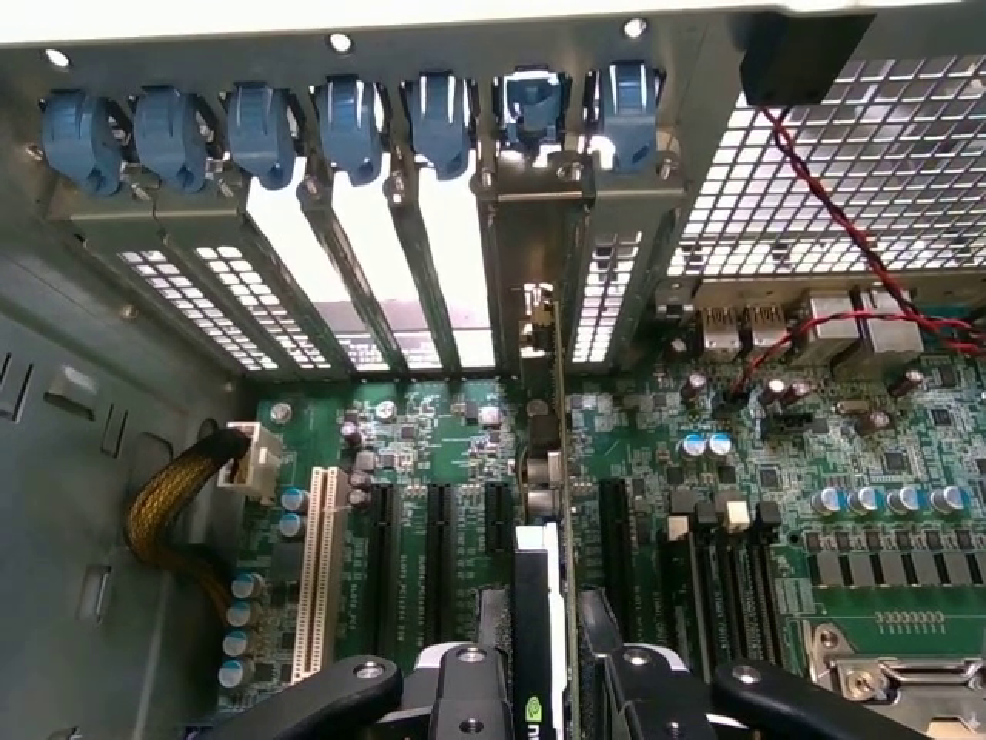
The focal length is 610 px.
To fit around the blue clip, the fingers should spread 0.013 m.
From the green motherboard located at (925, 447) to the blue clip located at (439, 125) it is 0.209 m.
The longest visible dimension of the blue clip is 0.022 m.
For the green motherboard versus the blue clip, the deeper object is the green motherboard.
